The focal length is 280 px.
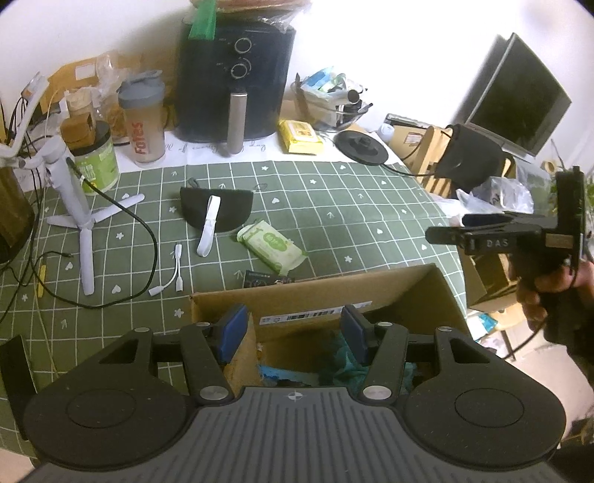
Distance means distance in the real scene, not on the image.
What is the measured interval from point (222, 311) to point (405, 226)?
46.9cm

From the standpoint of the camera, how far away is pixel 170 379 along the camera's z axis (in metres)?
0.302

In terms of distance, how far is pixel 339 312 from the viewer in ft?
0.985

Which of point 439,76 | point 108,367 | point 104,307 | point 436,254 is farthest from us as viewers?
point 439,76

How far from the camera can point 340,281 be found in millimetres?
249

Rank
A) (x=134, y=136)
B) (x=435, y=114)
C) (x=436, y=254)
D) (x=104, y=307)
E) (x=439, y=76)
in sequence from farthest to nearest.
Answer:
(x=435, y=114) → (x=439, y=76) → (x=436, y=254) → (x=134, y=136) → (x=104, y=307)

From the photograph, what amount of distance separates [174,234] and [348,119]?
528 millimetres

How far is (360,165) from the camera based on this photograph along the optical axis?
2.176ft

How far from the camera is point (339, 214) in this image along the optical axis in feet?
1.773

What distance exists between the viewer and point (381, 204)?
591 mm

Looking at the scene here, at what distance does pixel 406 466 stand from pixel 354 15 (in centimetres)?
104.7

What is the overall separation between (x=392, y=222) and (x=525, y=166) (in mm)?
825

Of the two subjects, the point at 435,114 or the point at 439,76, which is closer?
the point at 439,76

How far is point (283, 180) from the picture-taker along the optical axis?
0.566 m

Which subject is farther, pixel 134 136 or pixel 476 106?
pixel 476 106

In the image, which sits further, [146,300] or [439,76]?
[439,76]

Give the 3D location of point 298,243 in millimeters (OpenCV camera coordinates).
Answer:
(7, -8, 476)

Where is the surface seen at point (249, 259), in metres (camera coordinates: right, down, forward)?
(-0.072, 0.017, 0.437)

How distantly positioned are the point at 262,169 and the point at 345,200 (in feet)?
0.619

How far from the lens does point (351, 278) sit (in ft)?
0.829

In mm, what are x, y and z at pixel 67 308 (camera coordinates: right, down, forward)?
(-346, 91, 308)

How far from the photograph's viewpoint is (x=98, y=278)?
351 mm

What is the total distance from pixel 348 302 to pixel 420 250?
1.082 feet
